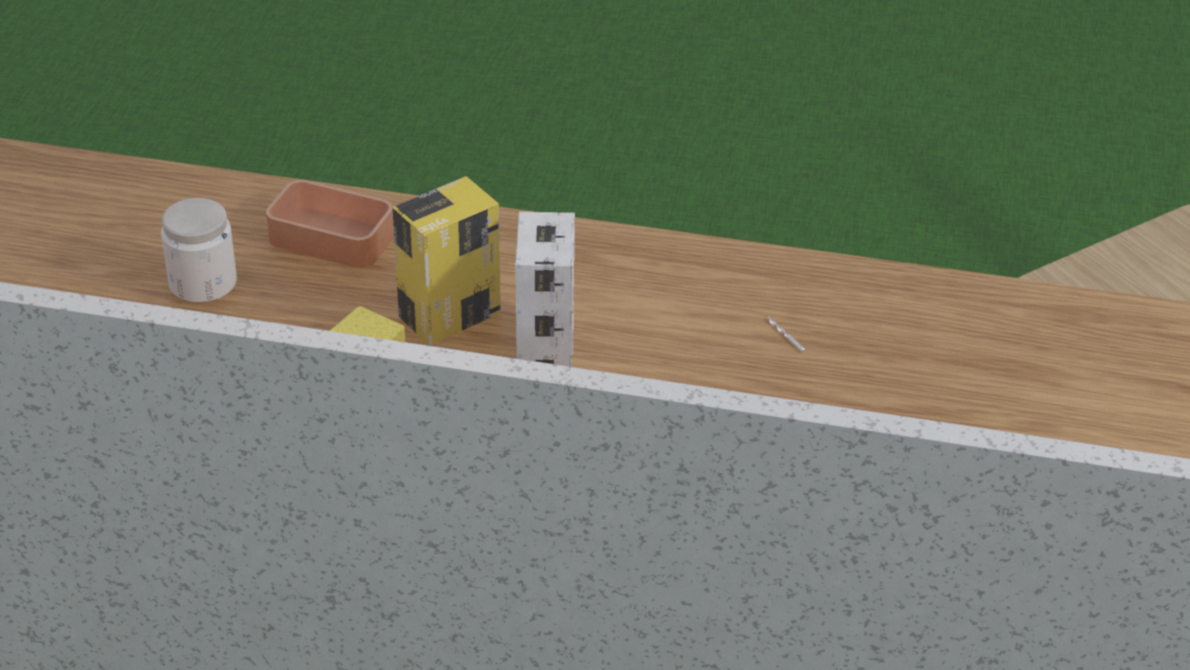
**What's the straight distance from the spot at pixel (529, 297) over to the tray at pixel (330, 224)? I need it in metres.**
0.38 m.

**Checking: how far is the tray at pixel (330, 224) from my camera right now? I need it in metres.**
2.52 m.

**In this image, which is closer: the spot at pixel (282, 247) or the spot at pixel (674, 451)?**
The spot at pixel (674, 451).

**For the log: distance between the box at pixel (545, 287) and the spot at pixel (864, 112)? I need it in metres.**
2.21 m.

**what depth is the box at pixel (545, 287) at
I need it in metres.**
2.24 m.

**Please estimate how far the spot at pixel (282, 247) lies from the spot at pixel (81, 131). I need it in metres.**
1.90 m.

